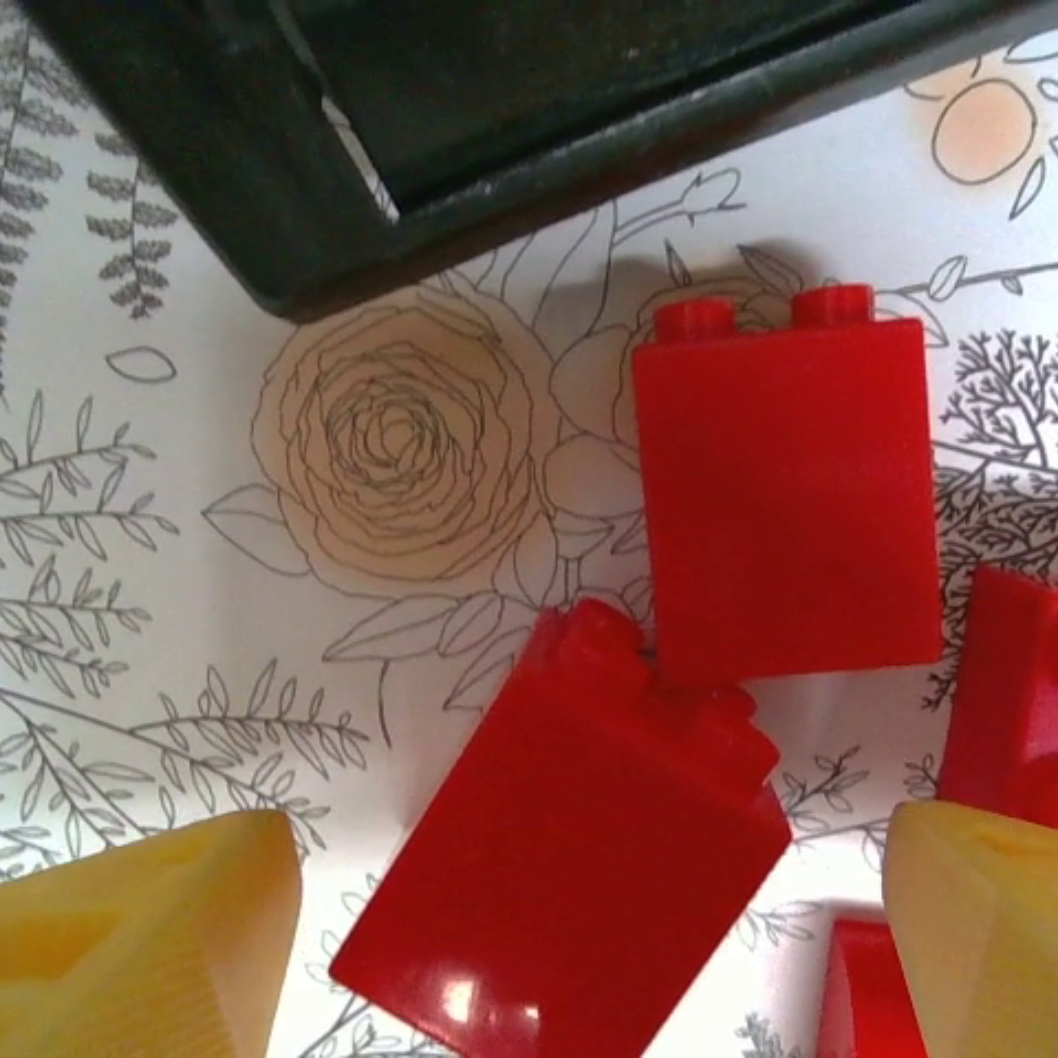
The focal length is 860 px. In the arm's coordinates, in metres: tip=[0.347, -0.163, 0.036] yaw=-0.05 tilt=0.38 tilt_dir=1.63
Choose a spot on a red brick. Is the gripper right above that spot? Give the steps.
Red brick: at (558, 849)
Where the gripper would land: (593, 838)
Error right in the image ~ -0.004 m
Error up in the image ~ -0.001 m
Image right, in the arm's axes = (cos(yaw), sin(yaw)) = (cos(-0.05), sin(-0.05)) = (0.999, -0.050)
Image up, in the arm's axes = (-sin(yaw), cos(yaw)) = (0.050, 0.999)
Move = error right * image right + error up * image up = -0.004 * (0.999, -0.050) + (-0.001) * (0.050, 0.999) = (-0.004, -0.001) m
New position = tip + move = (0.347, -0.163) + (-0.004, -0.001) = (0.343, -0.164) m
Length of the move = sqrt((-0.004)**2 + (-0.001)**2) = 0.004 m
Lined up (within 0.02 m)? 0.004 < 0.02, so yes
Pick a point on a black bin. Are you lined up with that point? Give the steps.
Black bin: at (305, 199)
Where the gripper would land: (593, 838)
Error right in the image ~ -0.023 m
Error up in the image ~ 0.064 m
Image right, in the arm's axes = (cos(yaw), sin(yaw)) = (cos(-0.05), sin(-0.05)) = (0.999, -0.050)
Image up, in the arm's axes = (-sin(yaw), cos(yaw)) = (0.050, 0.999)
Move = error right * image right + error up * image up = -0.023 * (0.999, -0.050) + 0.064 * (0.050, 0.999) = (-0.020, 0.065) m
New position = tip + move = (0.347, -0.163) + (-0.020, 0.065) = (0.327, -0.098) m
Length of the move = sqrt((-0.020)**2 + 0.065**2) = 0.068 m
Lined up (within 0.02 m)? 0.068 >= 0.02, so no
